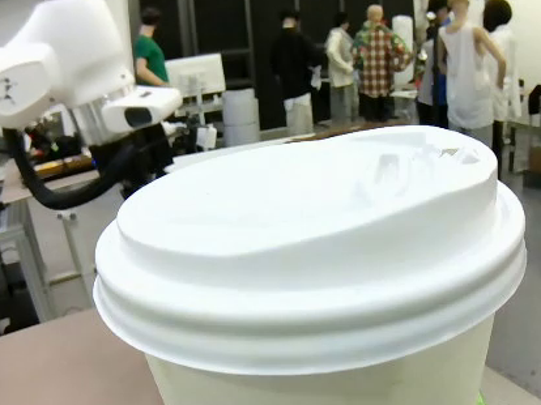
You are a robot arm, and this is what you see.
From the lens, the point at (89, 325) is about 34in away.
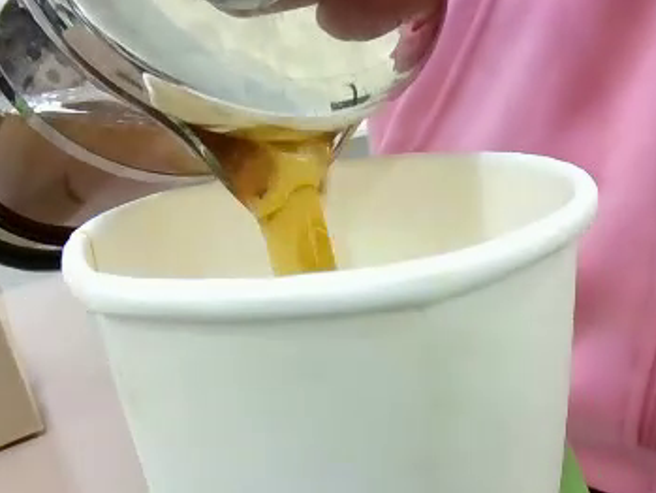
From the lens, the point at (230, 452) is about 3in away.
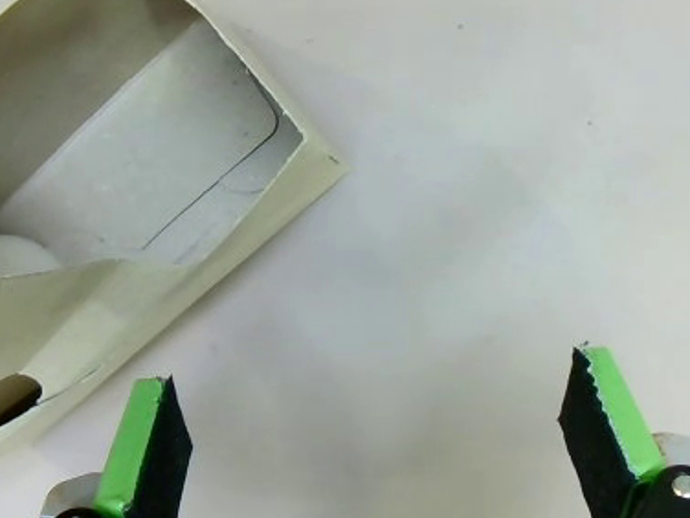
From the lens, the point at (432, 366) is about 9in away.
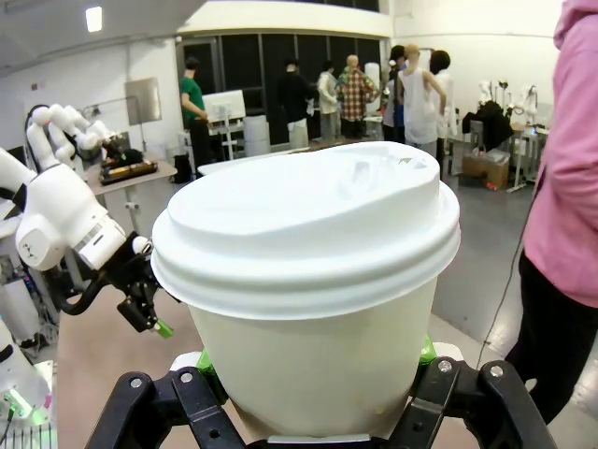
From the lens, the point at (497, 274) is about 87in away.
